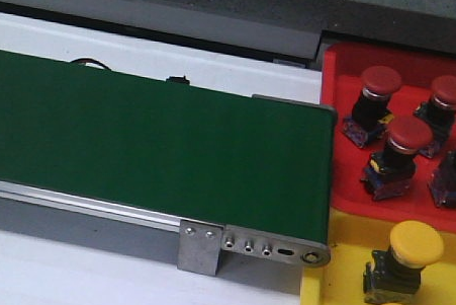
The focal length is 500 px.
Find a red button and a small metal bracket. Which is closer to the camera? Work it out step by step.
Red button: at (382, 80), depth ≈ 46.9 cm
Small metal bracket: at (200, 238), depth ≈ 38.4 cm
Compare the depths: 38.4 < 46.9
Answer: small metal bracket
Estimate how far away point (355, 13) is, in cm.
52.8
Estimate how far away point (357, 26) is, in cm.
53.9
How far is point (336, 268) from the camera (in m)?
0.437
